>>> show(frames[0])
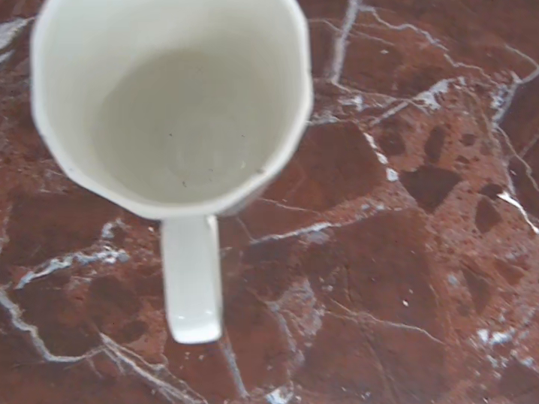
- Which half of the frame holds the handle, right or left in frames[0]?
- Left.
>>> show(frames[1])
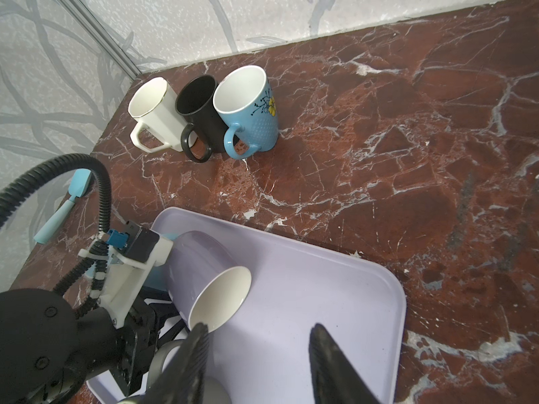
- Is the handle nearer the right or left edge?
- Left.
